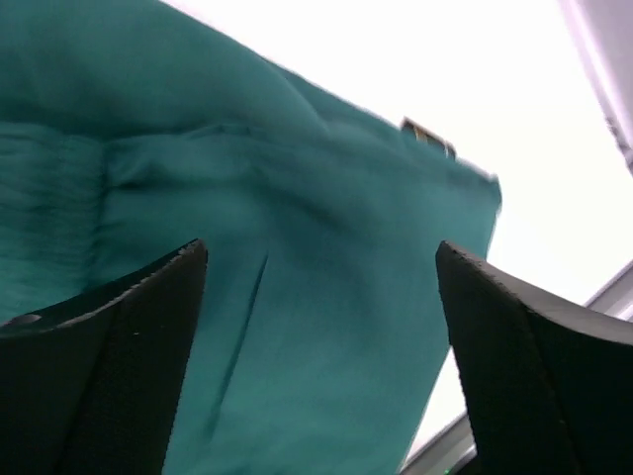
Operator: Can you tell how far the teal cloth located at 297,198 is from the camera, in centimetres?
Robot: 22.5 cm
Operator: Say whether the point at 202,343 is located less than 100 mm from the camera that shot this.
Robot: no
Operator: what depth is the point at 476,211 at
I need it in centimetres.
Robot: 27.2 cm
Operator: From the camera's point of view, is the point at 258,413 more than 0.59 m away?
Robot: no
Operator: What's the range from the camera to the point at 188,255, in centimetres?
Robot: 13.3 cm
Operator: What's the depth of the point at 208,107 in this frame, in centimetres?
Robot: 20.1 cm
